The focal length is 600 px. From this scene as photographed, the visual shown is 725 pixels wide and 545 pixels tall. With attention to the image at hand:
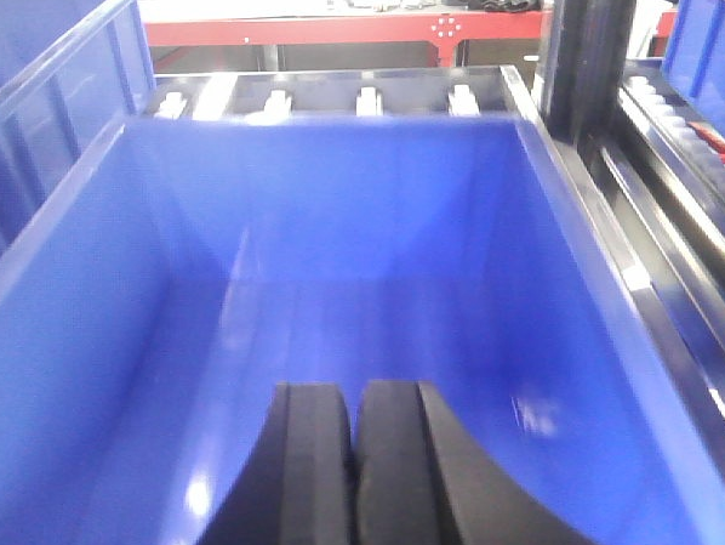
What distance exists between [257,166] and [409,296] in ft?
0.594

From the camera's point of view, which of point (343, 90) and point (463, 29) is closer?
point (343, 90)

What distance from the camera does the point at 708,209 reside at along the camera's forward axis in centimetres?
65.4

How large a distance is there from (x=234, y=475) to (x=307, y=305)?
17.9 cm

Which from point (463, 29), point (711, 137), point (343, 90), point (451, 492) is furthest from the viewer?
point (463, 29)

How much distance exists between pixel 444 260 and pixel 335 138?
15.7 centimetres

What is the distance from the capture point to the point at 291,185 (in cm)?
52.4

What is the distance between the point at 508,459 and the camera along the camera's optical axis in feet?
1.405

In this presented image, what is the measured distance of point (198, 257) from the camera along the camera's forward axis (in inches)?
22.15

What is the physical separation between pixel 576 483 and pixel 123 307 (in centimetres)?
34.3

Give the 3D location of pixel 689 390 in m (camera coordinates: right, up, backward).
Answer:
(0.254, -0.092, -0.477)

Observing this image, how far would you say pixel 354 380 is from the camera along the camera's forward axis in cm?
48.5

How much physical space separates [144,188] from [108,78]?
1.087 feet

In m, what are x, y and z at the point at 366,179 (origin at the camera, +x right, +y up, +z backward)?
(0.004, 0.081, -0.520)

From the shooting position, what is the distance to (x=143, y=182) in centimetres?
50.9

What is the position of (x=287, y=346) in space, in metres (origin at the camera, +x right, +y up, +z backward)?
(-0.064, -0.063, -0.513)

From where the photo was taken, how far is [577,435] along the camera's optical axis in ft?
1.133

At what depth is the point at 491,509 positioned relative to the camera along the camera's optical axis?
78 mm

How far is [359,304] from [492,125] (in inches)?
7.67

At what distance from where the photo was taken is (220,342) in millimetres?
517

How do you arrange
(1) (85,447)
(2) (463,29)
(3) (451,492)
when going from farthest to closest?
(2) (463,29) → (1) (85,447) → (3) (451,492)

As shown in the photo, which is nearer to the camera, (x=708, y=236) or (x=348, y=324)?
(x=348, y=324)

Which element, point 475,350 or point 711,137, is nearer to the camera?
point 475,350
